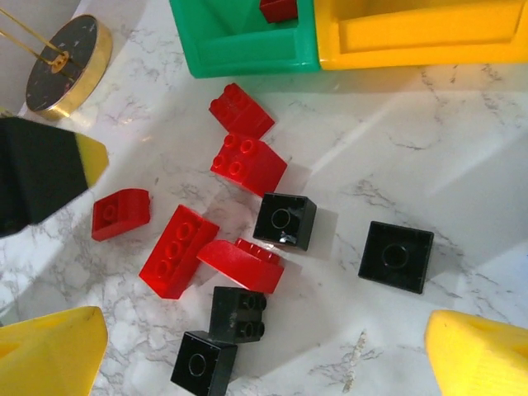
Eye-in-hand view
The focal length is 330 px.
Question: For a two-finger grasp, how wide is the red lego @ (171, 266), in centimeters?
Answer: 3.6 cm.

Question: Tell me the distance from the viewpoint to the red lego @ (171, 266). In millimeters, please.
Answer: 238 mm.

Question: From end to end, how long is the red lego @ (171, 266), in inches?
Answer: 2.5 in.

